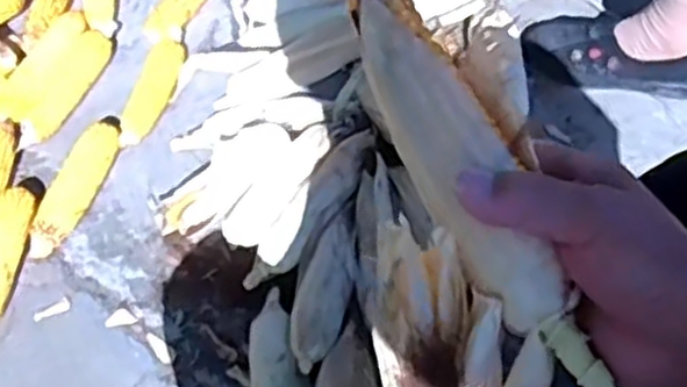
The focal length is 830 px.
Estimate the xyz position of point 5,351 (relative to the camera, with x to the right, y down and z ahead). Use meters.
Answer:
(-0.401, 0.187, 0.994)

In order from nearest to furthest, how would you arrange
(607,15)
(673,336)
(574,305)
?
(673,336)
(574,305)
(607,15)

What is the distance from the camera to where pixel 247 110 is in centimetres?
111.8

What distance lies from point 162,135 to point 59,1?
0.32 meters

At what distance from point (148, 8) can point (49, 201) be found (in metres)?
0.38

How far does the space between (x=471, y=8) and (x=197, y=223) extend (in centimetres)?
50.2

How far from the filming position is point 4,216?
1.05 metres

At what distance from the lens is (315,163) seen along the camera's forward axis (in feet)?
3.44

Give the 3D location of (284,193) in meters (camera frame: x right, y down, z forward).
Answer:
(-0.074, -0.001, 1.030)

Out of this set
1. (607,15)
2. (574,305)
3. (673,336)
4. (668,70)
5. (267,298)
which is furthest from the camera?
(607,15)

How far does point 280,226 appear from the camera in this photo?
1.01 meters

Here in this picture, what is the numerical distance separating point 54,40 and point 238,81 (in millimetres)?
295

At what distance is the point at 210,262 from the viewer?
1.03 meters

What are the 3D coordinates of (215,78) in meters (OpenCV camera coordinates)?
(-0.183, -0.165, 1.175)

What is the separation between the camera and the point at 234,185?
1.05m

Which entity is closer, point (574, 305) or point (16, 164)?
point (574, 305)

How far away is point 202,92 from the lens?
116.8 cm

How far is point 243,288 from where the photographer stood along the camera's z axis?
1.01 metres

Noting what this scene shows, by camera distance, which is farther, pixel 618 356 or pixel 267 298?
pixel 267 298

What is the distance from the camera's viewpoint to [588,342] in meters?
0.38

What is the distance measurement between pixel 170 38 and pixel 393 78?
2.806 feet

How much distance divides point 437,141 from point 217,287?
0.67m

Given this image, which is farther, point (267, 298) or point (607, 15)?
point (607, 15)
